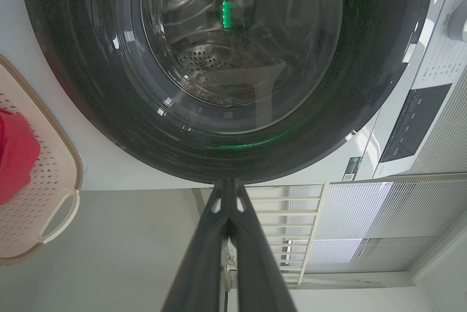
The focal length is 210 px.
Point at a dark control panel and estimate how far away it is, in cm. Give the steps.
Position in the image: (414, 123)
Edge pixels: (393, 160), (431, 86)
Apparent size = sqrt((431 - 393)**2 + (160 - 86)**2) = 83 px
True size ~ 15.2 cm
Depth = focal length * true size / apparent size = 210 * 15.2 / 83 = 38.5 cm
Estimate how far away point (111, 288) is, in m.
0.780
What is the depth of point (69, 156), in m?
0.406
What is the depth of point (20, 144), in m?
0.317
